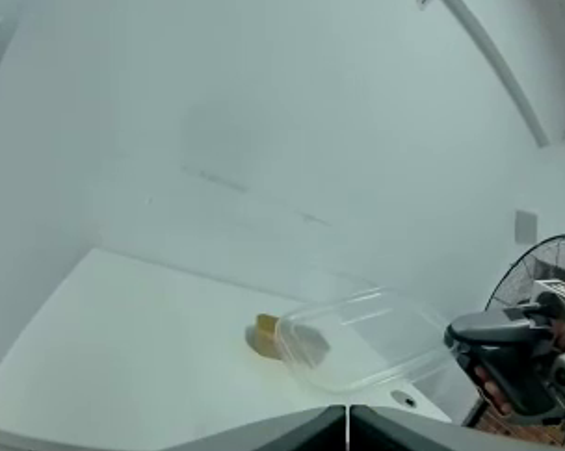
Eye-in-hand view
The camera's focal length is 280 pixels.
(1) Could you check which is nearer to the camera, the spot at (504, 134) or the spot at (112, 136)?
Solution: spot at (112, 136)
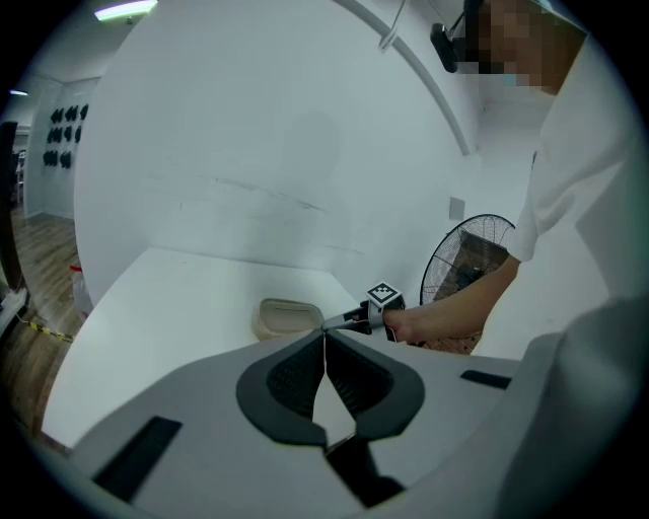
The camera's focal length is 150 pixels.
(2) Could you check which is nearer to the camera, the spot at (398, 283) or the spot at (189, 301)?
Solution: spot at (189, 301)
